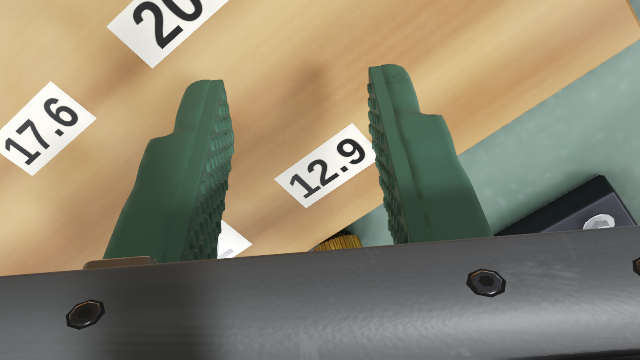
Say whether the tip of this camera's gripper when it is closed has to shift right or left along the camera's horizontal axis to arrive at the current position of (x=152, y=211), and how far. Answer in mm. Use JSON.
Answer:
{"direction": "left", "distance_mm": 26}

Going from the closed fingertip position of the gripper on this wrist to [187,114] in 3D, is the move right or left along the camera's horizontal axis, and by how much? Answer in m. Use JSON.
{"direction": "left", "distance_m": 0.026}

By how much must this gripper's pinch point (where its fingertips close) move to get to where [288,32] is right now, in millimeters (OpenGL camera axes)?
(-6, 34, -55)

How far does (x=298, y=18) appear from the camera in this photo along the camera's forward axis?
0.214 m

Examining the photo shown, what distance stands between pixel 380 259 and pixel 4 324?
48 millimetres

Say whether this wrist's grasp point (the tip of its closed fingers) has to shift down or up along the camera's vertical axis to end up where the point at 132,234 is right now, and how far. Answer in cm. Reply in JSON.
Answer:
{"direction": "down", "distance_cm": 3.1}

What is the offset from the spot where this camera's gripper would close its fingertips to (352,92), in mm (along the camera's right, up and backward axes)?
(19, 14, -70)

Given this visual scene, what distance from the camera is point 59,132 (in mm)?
238

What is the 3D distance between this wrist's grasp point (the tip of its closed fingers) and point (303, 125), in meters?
0.079

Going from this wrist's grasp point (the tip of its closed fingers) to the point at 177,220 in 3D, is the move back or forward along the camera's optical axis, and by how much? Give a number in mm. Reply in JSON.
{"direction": "back", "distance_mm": 55}

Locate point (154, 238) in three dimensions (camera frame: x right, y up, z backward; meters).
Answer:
(-0.029, -0.010, -0.102)

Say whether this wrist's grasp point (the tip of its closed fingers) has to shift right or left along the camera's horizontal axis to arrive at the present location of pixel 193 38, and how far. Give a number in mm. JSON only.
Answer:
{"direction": "left", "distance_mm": 42}

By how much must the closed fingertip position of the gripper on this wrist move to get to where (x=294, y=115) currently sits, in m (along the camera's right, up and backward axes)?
(-0.005, 0.005, -0.076)

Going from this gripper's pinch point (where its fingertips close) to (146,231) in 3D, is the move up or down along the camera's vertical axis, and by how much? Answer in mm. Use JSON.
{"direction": "down", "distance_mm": 31}

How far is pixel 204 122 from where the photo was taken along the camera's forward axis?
5.41 inches

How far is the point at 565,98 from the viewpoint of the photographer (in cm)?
25.2

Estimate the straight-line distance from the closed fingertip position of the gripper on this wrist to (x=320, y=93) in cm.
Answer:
7.2

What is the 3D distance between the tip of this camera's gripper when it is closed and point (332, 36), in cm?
6.6
